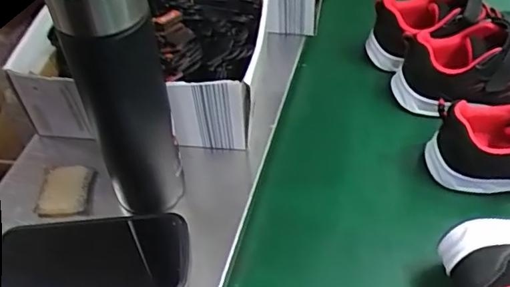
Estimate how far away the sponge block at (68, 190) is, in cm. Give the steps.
Endpoints: (35, 212), (94, 170)
Real size ≈ 6.9 cm
Apparent size = √((94 − 35)² + (212 − 170)²) = 72 px
Focal length ≈ 520 px
Depth = focal length × real size / apparent size = 520 × 6.9 / 72 = 49.8 cm
